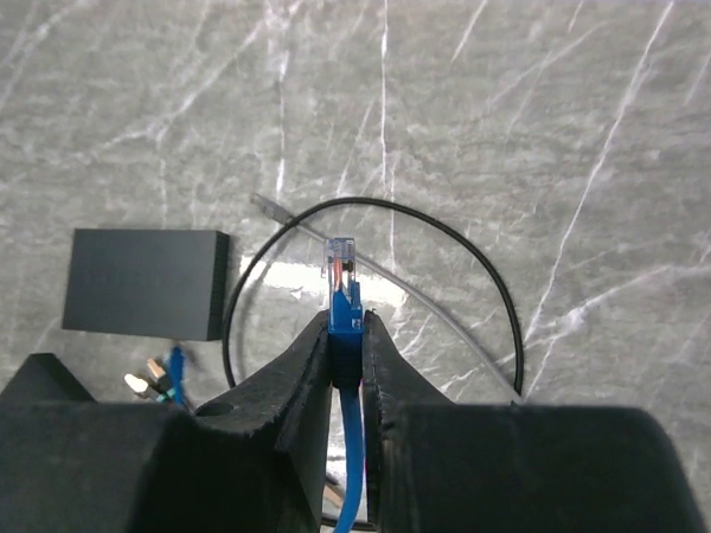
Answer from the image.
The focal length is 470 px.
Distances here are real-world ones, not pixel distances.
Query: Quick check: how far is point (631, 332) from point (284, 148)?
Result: ~335 mm
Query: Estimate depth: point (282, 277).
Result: ~429 mm
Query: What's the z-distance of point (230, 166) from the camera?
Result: ~456 mm
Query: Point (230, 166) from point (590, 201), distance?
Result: ~326 mm
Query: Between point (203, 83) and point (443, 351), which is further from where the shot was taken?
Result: point (203, 83)
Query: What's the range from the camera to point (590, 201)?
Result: ~372 mm
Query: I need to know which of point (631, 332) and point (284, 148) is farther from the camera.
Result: point (284, 148)
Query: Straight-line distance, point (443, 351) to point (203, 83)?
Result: ~355 mm
